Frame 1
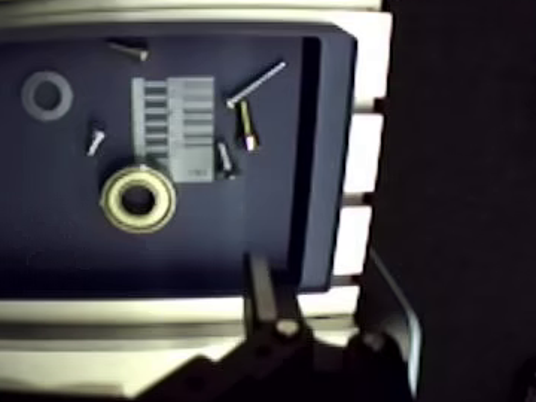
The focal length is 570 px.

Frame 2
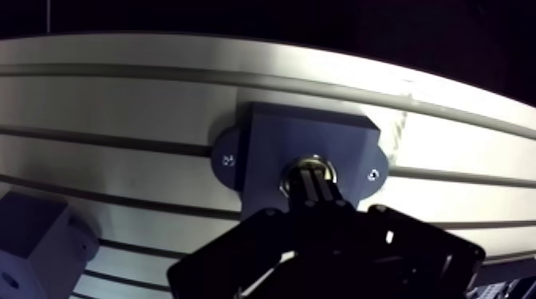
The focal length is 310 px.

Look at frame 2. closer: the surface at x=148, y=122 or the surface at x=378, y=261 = surface at x=378, y=261
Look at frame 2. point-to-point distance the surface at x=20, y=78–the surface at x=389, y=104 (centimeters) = 26.6
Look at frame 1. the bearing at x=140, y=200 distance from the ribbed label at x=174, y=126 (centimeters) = 3.9
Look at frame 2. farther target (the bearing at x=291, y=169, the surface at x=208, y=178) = surface at x=208, y=178
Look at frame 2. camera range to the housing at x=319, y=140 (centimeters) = 17.1
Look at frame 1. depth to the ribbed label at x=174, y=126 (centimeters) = 25.0
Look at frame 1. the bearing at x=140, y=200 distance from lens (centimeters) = 26.2
